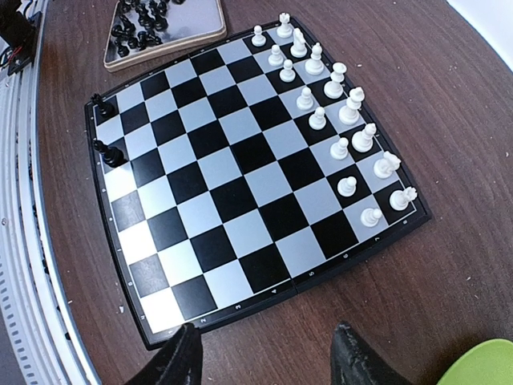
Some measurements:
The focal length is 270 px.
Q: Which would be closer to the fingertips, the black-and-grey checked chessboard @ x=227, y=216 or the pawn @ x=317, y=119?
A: The black-and-grey checked chessboard
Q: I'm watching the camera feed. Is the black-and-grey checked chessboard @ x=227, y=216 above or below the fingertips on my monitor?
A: Above
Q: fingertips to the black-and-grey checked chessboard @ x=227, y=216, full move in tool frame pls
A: 30 mm left, then 23 mm down, then 135 mm forward
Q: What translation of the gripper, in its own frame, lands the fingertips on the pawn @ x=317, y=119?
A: 50 mm right, then 50 mm up, then 182 mm forward
